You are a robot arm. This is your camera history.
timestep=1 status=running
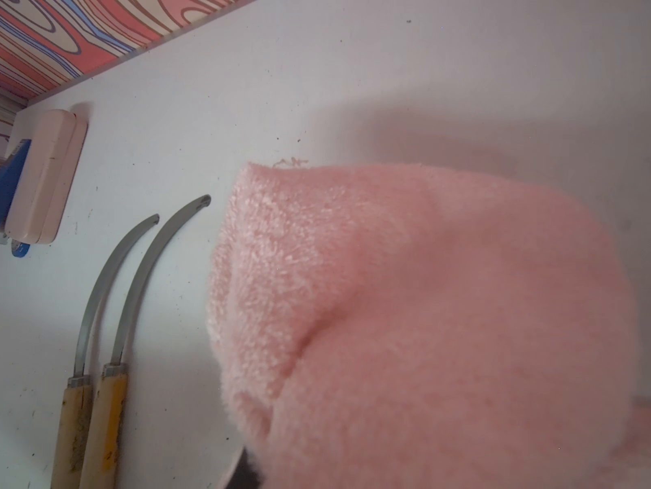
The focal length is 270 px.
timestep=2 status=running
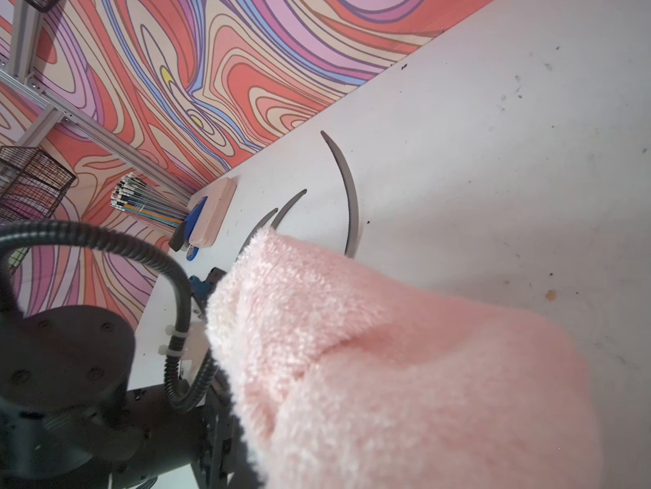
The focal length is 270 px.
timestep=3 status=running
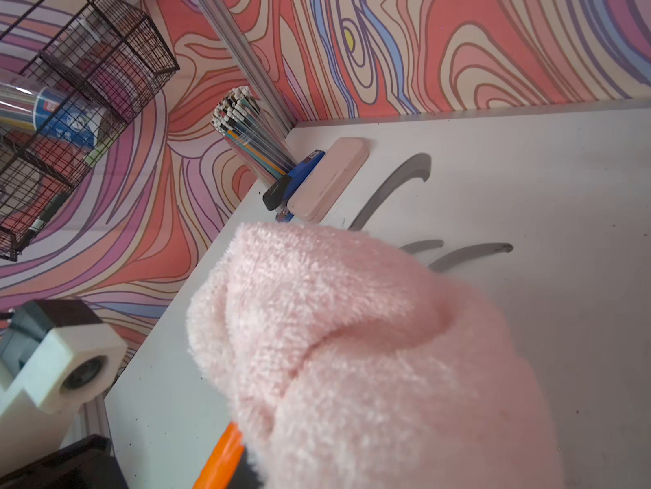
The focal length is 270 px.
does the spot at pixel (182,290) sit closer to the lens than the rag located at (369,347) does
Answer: no
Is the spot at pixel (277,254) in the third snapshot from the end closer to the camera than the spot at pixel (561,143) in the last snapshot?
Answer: yes
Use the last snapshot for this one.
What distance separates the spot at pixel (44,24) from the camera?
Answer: about 15.4 inches
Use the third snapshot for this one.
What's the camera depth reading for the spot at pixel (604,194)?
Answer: about 11.5 inches
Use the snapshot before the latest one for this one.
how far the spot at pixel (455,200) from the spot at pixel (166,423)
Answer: about 12.2 inches
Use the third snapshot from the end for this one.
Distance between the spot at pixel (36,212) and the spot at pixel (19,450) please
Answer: about 10.1 inches
